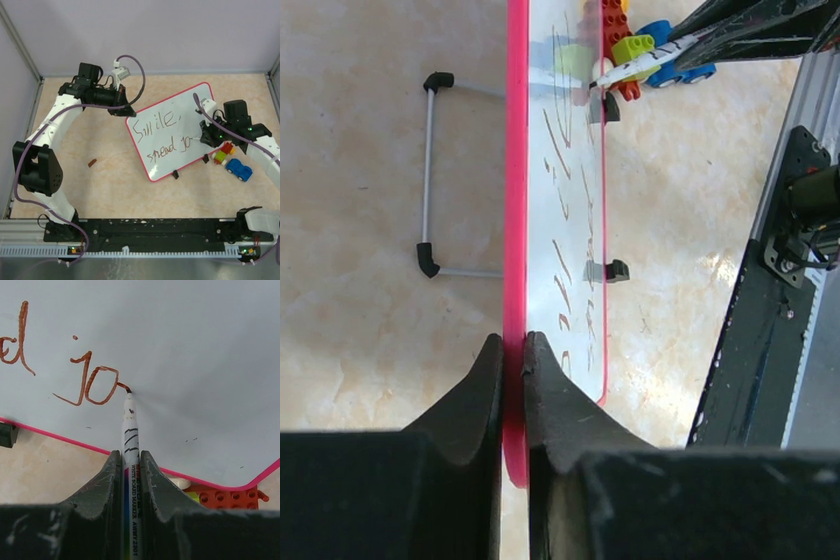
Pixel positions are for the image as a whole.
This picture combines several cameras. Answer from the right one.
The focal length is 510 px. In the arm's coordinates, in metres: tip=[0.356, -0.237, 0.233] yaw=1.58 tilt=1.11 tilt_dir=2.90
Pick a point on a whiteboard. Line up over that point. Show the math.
Whiteboard: pixel (517, 175)
Spot straight below the gripper: (374, 361)
Offset right in the picture: about -0.006 m, after correcting for the viewing angle (in raw pixels, the point is right of the landing spot)
Offset up in the picture: about 0.047 m
Picture right, in the arm's axes = (cos(yaw), sin(yaw)) = (cos(1.58), sin(1.58)) = (-0.009, 1.000)
Picture up, in the arm's axes = (-sin(yaw), cos(yaw)) = (-1.000, -0.009)
Move = offset right * picture right + offset up * picture up = -0.006 * (-0.009, 1.000) + 0.047 * (-1.000, -0.009) = (-0.047, -0.006) m
New position = tip + move = (0.356, -0.237) + (-0.047, -0.006) = (0.309, -0.243) m
Length of the move = sqrt((-0.047)^2 + (-0.006)^2) = 0.047 m
Lined up to begin with (within 0.02 m)? 0.047 >= 0.02, so no
